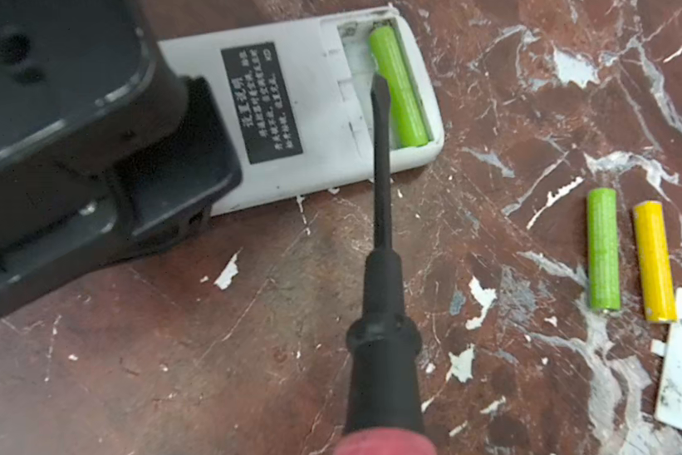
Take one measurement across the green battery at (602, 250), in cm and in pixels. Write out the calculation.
True size ≈ 4.3 cm
Edge pixels: (600, 188), (605, 309)
Size in pixels = √((605 − 600)² + (309 − 188)²) = 121 px
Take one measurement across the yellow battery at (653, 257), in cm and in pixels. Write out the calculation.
True size ≈ 4.3 cm
Edge pixels: (647, 201), (661, 322)
Size in pixels = √((661 − 647)² + (322 − 201)²) = 122 px
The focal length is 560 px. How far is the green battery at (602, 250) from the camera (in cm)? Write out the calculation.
Distance = focal length × true size ÷ size in pixels = 560 × 4.3 ÷ 121 = 19.9 cm
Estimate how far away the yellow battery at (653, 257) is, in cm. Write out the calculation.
Distance = focal length × true size ÷ size in pixels = 560 × 4.3 ÷ 122 = 19.7 cm
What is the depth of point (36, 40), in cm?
7.7
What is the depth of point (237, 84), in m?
0.177
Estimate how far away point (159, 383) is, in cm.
16.9
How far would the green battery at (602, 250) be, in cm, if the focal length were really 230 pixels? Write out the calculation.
Distance = focal length × true size ÷ size in pixels = 230 × 4.3 ÷ 121 = 8.2 cm
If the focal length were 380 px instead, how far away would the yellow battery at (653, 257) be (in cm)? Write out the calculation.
Distance = focal length × true size ÷ size in pixels = 380 × 4.3 ÷ 122 = 13.4 cm
